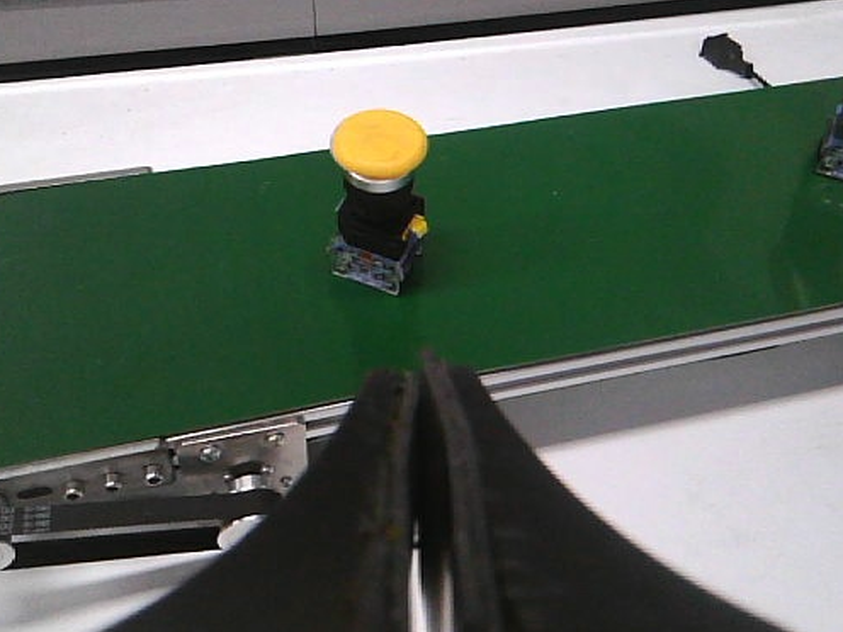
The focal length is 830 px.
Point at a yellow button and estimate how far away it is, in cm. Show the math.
Pixel: (381, 143)
Endpoints: (332, 144), (427, 144)
Span in the image = 427 - 332 = 95 px
Actual span ≈ 3.5 cm
Distance from the camera = focal length · actual span / span in the image = 830 · 3.5 / 95 = 30.6 cm
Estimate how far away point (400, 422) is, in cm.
10.1
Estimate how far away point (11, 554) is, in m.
0.292
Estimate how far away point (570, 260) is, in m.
0.378
